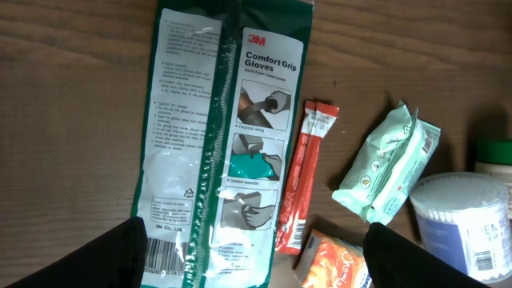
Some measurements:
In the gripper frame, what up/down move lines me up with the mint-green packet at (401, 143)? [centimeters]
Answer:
4.2 cm down.
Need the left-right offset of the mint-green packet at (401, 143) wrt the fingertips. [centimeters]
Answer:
14.4 cm to the right.
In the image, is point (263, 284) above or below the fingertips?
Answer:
Below.
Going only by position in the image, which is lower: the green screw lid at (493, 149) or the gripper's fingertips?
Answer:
The gripper's fingertips.
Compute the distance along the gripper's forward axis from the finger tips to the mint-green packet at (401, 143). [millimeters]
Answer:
164 mm.
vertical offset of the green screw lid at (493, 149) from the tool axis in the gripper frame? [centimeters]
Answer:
5.7 cm down.
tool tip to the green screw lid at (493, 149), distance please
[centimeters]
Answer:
32.2 cm.
